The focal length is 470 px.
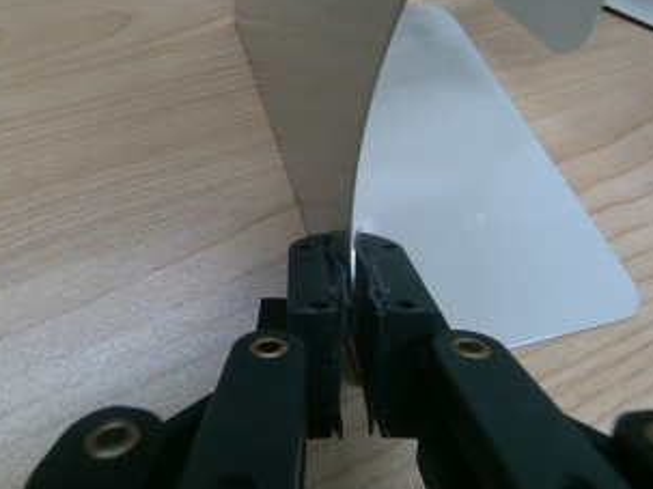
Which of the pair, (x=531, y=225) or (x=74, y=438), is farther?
(x=531, y=225)

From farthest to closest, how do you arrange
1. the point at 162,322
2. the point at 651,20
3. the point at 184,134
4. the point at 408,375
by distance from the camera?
the point at 651,20, the point at 184,134, the point at 162,322, the point at 408,375

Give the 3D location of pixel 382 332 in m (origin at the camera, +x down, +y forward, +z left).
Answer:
(0.014, 0.075, -0.009)

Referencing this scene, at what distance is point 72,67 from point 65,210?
5.5 cm

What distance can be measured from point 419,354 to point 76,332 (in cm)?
7.4

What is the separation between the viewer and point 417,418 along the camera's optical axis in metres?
0.076

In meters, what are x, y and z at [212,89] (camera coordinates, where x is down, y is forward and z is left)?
(-0.049, 0.147, 0.036)

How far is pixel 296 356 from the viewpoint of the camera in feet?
0.220

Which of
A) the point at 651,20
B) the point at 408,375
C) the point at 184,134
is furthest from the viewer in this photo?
the point at 651,20

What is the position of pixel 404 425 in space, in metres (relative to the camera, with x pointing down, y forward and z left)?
(0.030, 0.077, -0.013)

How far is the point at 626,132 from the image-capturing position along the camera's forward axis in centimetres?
17.2

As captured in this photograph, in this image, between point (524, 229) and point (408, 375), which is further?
point (524, 229)

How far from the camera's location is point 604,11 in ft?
0.704

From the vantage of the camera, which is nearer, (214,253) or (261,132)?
(214,253)

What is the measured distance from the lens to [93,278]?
0.107m

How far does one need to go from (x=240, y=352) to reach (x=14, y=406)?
5.7cm

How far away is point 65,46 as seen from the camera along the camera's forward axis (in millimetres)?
145

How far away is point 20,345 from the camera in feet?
0.314

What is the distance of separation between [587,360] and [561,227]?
0.134 ft

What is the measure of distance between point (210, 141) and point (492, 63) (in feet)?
0.373

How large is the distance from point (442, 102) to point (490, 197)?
4.1 cm

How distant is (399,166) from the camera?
0.143 meters

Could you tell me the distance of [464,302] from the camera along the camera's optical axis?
11.5 centimetres
